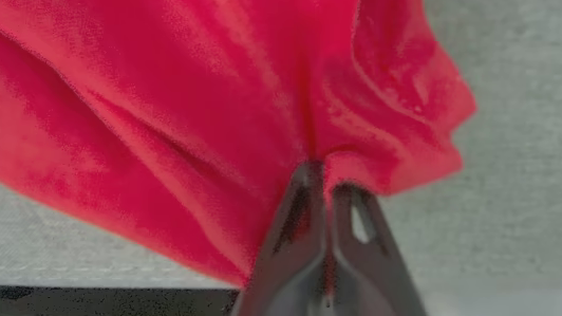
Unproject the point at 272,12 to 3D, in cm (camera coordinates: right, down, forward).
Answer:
(-0.2, -2.9, 10.2)

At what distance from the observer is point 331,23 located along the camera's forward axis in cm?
9.9

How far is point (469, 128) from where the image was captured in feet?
0.362

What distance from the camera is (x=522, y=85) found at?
105mm

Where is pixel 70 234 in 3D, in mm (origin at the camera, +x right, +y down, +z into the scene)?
(-56, 20, 143)

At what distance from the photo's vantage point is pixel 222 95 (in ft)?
0.361

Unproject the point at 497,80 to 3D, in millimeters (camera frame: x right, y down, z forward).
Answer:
(45, -16, 105)

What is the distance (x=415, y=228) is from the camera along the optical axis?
122 millimetres

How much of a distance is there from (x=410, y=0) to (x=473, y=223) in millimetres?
55

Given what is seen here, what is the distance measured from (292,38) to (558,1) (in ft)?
0.176

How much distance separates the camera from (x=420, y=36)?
10.1 cm

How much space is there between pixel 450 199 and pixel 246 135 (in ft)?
0.162

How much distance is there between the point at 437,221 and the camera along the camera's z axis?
0.120m

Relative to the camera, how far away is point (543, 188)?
11.4 centimetres

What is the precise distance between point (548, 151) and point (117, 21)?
0.096 m

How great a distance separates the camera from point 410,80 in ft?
0.345
